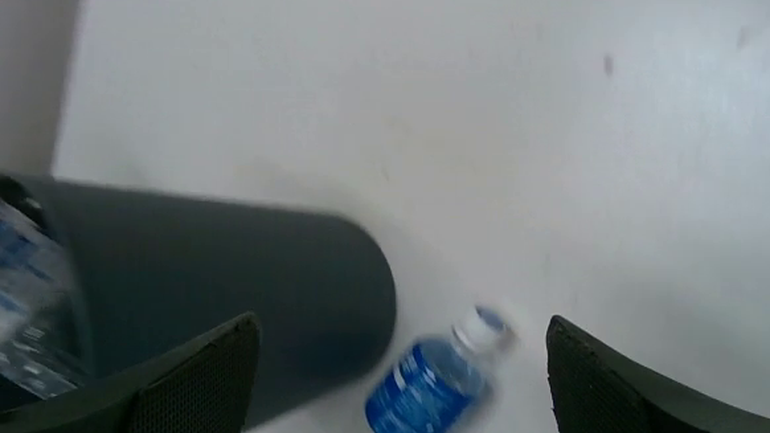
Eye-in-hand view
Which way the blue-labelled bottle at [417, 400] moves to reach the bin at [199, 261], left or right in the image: left.
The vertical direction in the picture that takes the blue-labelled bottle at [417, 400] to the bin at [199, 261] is up.
